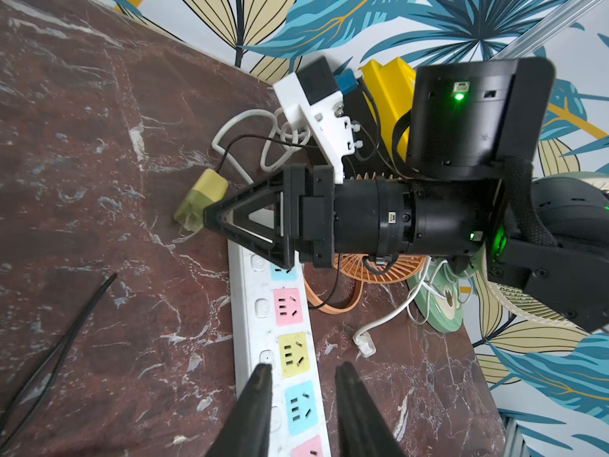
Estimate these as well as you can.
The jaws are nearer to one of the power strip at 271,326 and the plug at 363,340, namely the power strip.
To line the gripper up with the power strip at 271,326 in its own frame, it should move 1.2 inches to the left and 3.9 inches down.
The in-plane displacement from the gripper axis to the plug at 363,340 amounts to 3.0 inches to the right and 7.0 inches down.
